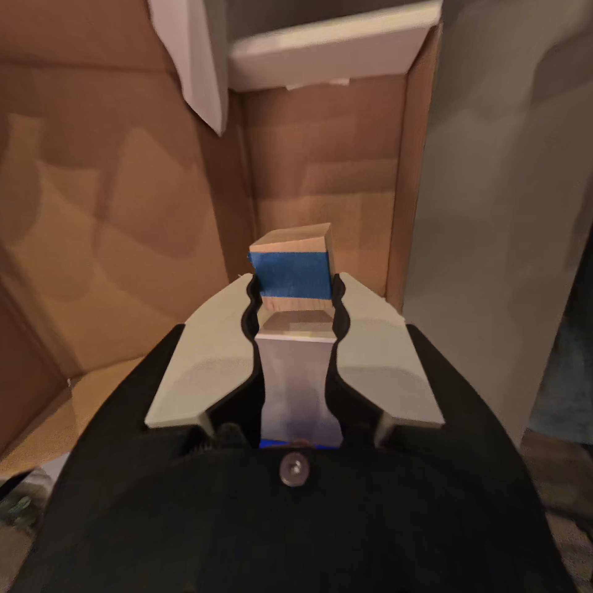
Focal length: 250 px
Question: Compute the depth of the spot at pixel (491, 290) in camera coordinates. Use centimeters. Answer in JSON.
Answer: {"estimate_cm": 18.8}

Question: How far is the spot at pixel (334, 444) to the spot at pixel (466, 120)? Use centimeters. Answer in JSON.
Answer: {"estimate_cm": 32.3}

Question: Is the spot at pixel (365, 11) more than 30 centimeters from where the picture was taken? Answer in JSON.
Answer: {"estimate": false}

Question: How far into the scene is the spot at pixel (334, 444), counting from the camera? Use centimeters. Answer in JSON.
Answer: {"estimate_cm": 29.6}

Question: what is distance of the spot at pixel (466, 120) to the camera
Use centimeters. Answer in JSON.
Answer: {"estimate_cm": 14.9}

